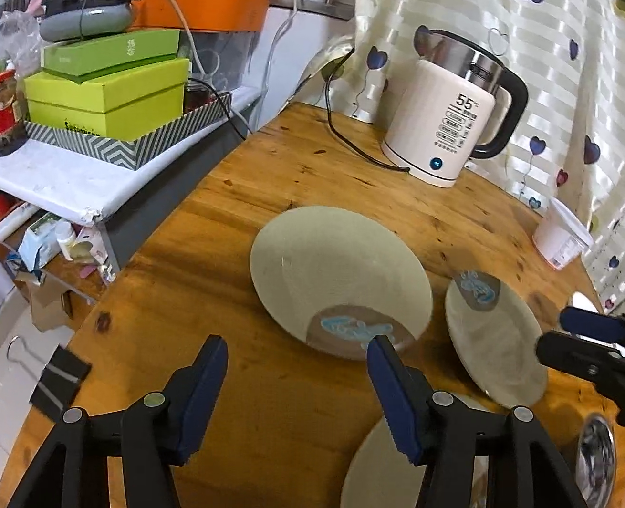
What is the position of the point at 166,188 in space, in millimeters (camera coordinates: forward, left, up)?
(365, 201, 93)

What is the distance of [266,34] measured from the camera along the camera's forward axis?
1.622 ft

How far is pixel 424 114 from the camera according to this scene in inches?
14.85

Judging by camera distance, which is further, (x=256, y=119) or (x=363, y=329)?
(x=256, y=119)

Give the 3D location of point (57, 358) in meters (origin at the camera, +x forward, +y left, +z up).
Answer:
(0.129, 0.167, -0.067)

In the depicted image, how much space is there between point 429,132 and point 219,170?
30.2cm

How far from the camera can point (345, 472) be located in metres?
0.140

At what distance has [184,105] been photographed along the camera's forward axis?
374mm

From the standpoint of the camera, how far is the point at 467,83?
1.061ft

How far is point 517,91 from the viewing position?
1.130 feet

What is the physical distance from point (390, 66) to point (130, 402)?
2.008ft

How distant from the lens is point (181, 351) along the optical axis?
0.551ft

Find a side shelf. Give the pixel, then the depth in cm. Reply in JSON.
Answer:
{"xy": [58, 176], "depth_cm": 24.4}

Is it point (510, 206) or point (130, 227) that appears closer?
point (130, 227)

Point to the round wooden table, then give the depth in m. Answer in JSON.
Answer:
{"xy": [296, 176], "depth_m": 0.337}

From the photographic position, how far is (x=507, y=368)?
215 millimetres

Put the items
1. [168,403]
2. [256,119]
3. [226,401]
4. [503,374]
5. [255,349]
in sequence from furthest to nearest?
1. [256,119]
2. [503,374]
3. [255,349]
4. [226,401]
5. [168,403]

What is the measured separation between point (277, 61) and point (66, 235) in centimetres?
57.0

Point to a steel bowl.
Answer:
[597,462]

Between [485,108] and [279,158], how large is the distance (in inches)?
12.59
